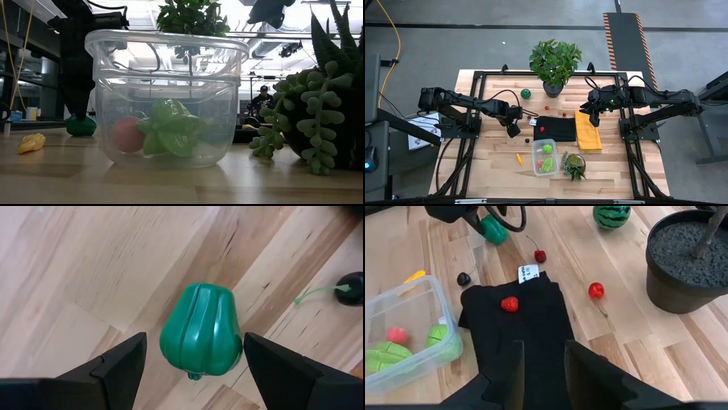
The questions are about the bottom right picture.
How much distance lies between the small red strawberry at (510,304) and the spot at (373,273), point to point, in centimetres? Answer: Just about 31.3 cm.
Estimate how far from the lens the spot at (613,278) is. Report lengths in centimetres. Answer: The camera is 42.5 cm from the spot at (613,278).
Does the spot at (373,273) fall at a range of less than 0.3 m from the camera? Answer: no
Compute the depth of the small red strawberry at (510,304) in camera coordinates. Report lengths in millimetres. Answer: Close to 394 mm.
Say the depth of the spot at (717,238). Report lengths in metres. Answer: It's roughly 0.341 m from the lens.
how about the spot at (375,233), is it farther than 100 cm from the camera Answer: no
